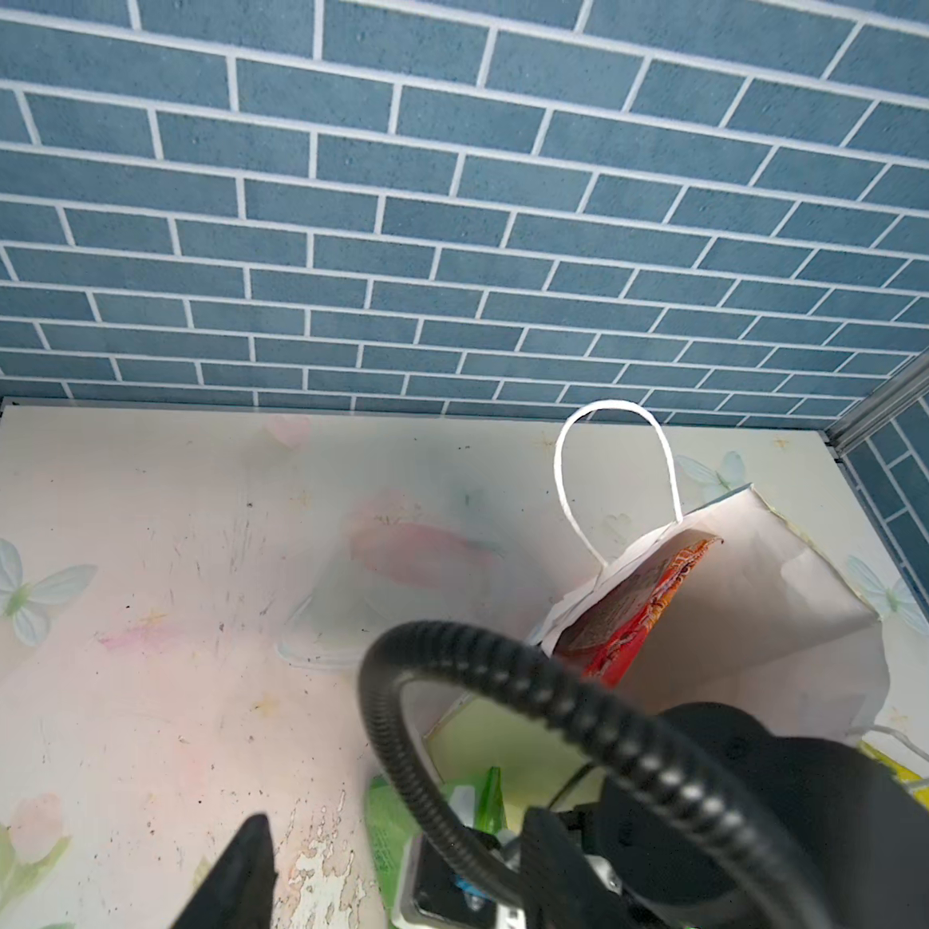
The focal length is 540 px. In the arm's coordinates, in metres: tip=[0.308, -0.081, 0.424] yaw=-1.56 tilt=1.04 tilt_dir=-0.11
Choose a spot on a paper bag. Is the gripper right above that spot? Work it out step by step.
Paper bag: at (763, 636)
Going straight down, the gripper lands at: (298, 860)
Error right in the picture ≈ 0.323 m
Error up in the picture ≈ 0.129 m
Picture right, in the arm's axes = (cos(yaw), sin(yaw)) = (cos(-1.56), sin(-1.56)) = (0.011, -1.000)
Picture up, in the arm's axes = (-sin(yaw), cos(yaw)) = (1.000, 0.011)
Move = error right * picture right + error up * picture up = 0.323 * (0.011, -1.000) + 0.129 * (1.000, 0.011) = (0.133, -0.322) m
Target = tip + move = (0.308, -0.081) + (0.133, -0.322) = (0.441, -0.403) m
Length of the move = sqrt(0.133^2 + (-0.322)^2) = 0.348 m
Lined up (within 0.02 m)? 0.348 >= 0.02, so no
